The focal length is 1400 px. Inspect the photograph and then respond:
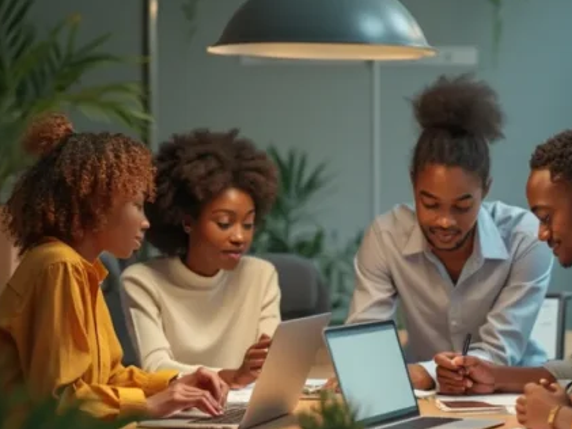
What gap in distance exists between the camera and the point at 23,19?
7150 millimetres

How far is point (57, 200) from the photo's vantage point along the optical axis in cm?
267

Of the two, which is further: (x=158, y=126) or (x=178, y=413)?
(x=158, y=126)

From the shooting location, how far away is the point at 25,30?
6975mm

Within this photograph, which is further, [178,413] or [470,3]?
[470,3]

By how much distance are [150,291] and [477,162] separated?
0.87 m

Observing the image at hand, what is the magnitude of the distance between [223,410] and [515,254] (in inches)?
43.3

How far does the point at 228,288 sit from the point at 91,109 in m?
2.39

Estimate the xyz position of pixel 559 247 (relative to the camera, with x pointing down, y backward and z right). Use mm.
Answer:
(71, -2939, 580)

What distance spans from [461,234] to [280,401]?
97cm

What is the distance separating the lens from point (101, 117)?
587cm

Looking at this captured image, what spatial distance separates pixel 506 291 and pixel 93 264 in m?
1.19

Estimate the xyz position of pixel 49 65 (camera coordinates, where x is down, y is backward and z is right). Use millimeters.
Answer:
(-676, -6439, -1072)

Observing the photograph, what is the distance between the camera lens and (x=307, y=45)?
11.8 feet

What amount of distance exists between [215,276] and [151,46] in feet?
8.24

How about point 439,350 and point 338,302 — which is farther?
point 338,302

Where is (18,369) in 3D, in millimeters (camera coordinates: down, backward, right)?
(261, -2371, -447)

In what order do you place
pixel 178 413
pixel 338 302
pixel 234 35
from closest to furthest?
1. pixel 178 413
2. pixel 234 35
3. pixel 338 302

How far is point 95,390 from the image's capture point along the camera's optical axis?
8.02ft

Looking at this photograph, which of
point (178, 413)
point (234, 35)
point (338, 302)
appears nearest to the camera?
point (178, 413)

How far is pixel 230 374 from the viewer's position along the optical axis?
309 cm

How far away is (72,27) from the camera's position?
6078mm

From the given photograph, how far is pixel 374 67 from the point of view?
7203 mm
